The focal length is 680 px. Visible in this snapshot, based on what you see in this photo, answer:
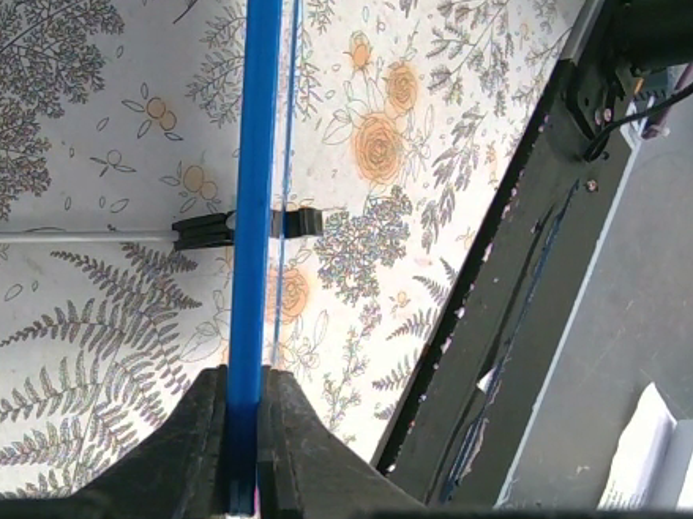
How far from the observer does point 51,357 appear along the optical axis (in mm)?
273

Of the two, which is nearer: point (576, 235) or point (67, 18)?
point (67, 18)

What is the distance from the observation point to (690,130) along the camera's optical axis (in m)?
0.711

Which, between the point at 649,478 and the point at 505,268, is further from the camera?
the point at 649,478

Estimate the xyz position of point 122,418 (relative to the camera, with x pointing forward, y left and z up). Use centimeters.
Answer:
(29.7, 10.3, -7.3)

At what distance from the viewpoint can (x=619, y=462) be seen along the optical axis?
2.112 feet

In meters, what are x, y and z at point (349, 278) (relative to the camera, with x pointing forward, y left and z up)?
(0.395, 0.000, -0.011)

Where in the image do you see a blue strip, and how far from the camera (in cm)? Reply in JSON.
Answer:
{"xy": [258, 199], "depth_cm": 11.6}

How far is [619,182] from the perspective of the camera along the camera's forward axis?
61.4 centimetres

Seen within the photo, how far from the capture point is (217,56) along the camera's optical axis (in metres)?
0.327

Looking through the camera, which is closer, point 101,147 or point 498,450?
point 101,147

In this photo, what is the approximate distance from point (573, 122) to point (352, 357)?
0.928 feet

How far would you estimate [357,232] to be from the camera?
0.398 meters

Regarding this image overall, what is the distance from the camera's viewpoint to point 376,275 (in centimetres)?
41.1

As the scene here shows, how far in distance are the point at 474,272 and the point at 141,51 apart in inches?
10.77

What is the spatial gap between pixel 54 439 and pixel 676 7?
1.728 feet

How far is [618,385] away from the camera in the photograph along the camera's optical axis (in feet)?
2.079

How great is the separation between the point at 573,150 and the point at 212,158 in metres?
0.335
